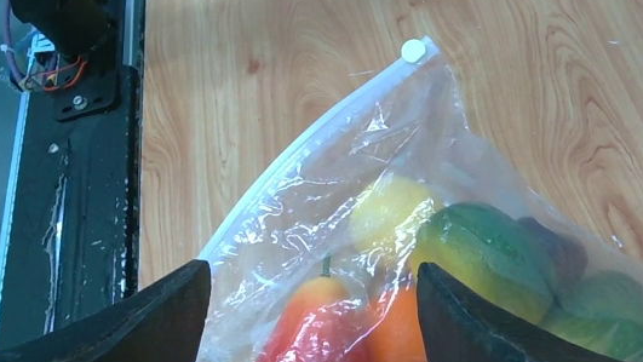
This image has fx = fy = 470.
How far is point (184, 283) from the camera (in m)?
0.125
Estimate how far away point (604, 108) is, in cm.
34.8
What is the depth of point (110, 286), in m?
0.386
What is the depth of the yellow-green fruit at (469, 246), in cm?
23.0
